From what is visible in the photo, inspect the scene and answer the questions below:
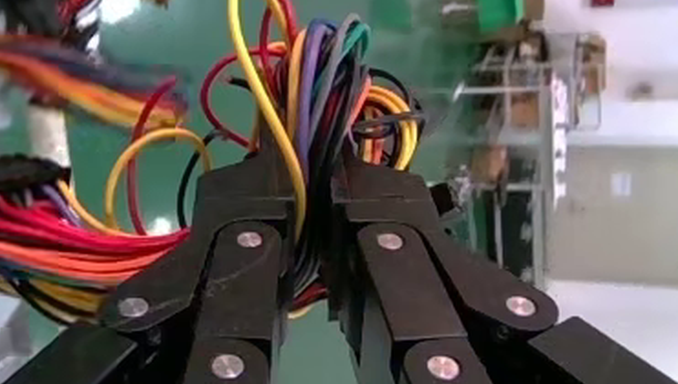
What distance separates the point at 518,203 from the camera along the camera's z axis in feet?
13.708

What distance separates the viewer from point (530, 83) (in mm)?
3927

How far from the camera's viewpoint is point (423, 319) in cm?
9.9

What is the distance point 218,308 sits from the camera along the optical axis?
100mm

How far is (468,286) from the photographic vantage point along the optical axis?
107mm

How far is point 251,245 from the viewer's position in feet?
0.377

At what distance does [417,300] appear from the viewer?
10.2 cm
